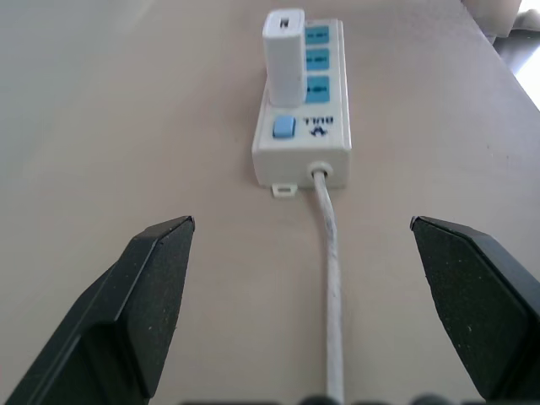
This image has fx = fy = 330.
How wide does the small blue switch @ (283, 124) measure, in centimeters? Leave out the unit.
1.3
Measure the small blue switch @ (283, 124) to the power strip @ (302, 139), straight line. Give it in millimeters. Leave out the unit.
16
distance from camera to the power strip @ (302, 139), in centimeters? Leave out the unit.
19.5
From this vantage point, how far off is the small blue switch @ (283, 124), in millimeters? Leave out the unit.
201
